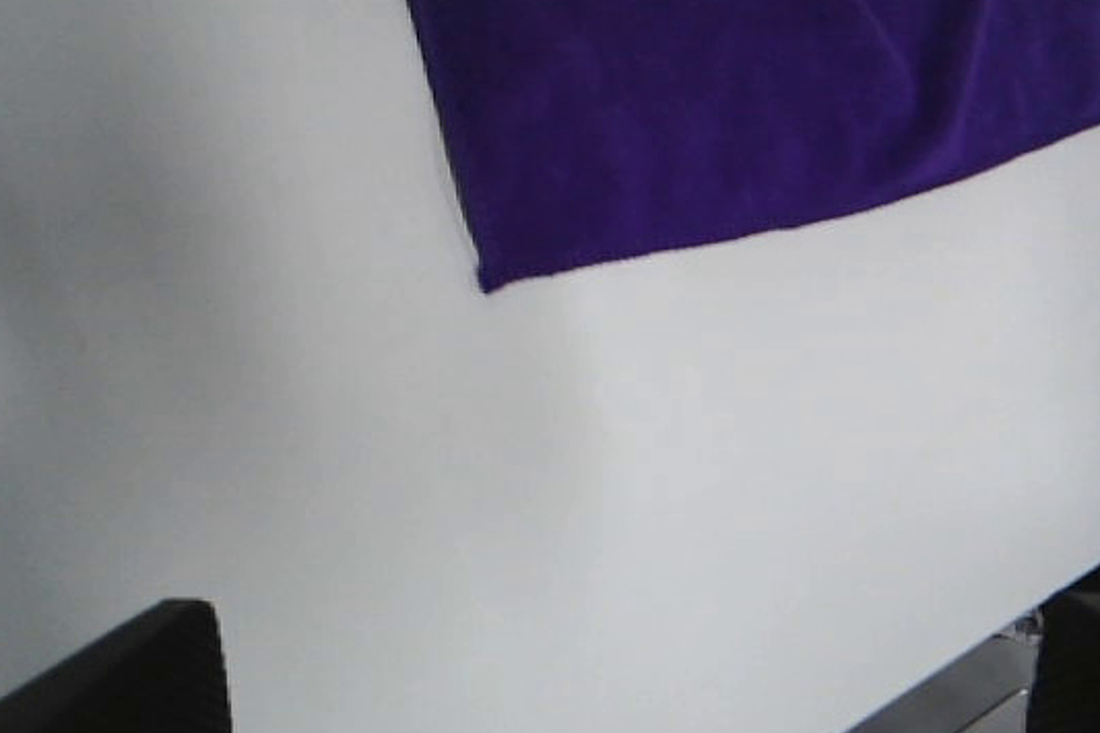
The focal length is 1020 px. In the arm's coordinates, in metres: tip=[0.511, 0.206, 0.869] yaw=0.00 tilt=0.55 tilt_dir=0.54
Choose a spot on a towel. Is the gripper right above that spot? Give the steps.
Towel: pixel (638, 102)
Where the gripper would land: (329, 469)
Offset right in the picture ~ 0.088 m
Offset up in the picture ~ 0.102 m
Picture right, in the arm's axes = (cos(yaw), sin(yaw)) = (cos(0.00), sin(0.00)) = (1.000, 0.000)
Picture up, in the arm's axes = (-sin(yaw), cos(yaw)) = (0.000, 1.000)
Move = offset right * picture right + offset up * picture up = 0.088 * (1.000, 0.000) + 0.102 * (0.000, 1.000) = (0.088, 0.102) m
New position = tip + move = (0.511, 0.206) + (0.088, 0.102) = (0.599, 0.308) m
Distance to move = sqrt(0.088**2 + 0.102**2) = 0.135 m
Lined up (within 0.02 m)? 0.135 >= 0.02, so no
